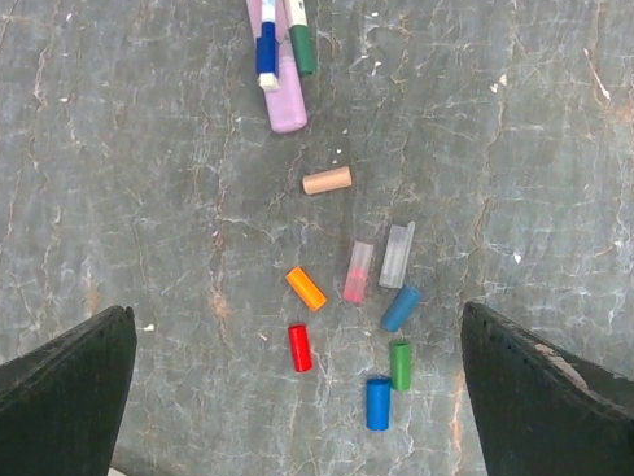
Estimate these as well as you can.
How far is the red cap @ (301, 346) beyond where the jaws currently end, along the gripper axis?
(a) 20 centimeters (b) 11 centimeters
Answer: b
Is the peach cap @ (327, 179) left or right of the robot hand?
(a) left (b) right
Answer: b
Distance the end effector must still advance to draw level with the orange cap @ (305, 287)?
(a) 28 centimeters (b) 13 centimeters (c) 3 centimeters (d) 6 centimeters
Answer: b
